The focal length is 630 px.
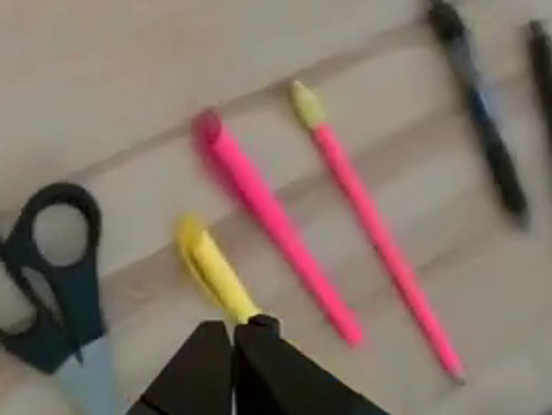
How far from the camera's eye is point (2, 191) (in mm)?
245

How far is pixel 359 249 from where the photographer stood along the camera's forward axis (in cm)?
31.2

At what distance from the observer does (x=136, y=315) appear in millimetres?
268

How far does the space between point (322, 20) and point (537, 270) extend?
0.173 metres

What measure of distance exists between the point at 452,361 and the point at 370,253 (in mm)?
71

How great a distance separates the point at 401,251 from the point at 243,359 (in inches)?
9.36

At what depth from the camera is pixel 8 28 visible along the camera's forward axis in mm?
246

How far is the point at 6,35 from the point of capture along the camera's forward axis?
0.246 m

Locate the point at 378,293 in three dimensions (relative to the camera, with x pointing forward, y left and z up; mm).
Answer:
(316, -48, -42)

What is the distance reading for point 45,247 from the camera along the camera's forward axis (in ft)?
0.826

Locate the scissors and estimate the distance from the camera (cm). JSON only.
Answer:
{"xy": [26, 276], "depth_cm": 24.6}

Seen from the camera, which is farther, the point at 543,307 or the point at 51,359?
the point at 543,307

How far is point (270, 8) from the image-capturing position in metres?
0.293

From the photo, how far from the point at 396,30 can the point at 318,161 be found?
0.075 metres

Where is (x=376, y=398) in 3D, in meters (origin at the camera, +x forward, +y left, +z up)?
(0.316, -0.048, -0.093)

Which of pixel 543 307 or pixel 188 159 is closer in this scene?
pixel 188 159

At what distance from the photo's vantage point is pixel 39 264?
0.244 m
